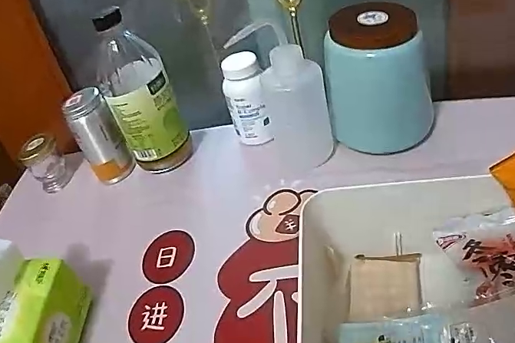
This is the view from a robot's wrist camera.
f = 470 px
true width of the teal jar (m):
0.101
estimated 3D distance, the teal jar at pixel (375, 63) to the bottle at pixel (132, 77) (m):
0.247
